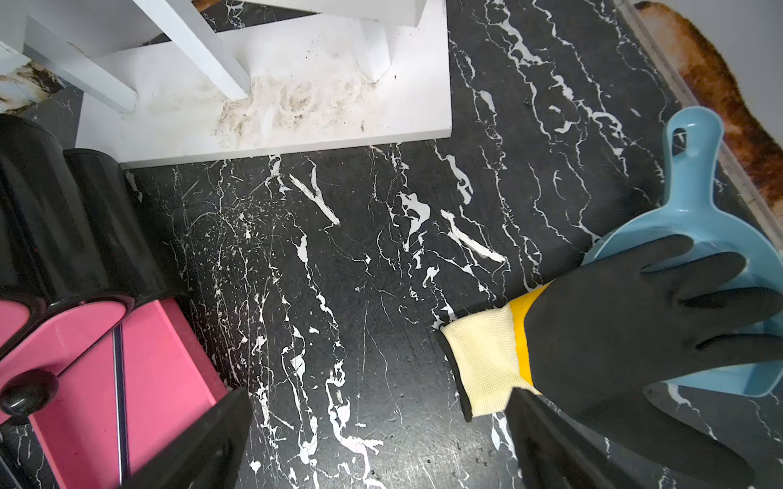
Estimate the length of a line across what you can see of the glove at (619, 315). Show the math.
Physical size ≈ 13.5 cm
Endpoints: (590, 427), (637, 247)
Size in pixels = √((637 - 590)² + (427 - 247)²) = 186 px
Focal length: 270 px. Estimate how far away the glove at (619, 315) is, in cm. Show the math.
Depth = focal length · physical size / size in pixels = 270 · 13.5 / 186 = 19.6 cm
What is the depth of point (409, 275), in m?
0.27
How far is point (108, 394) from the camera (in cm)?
29.0
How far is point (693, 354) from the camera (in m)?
0.20
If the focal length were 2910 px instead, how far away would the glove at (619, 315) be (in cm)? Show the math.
Depth = focal length · physical size / size in pixels = 2910 · 13.5 / 186 = 211.2 cm
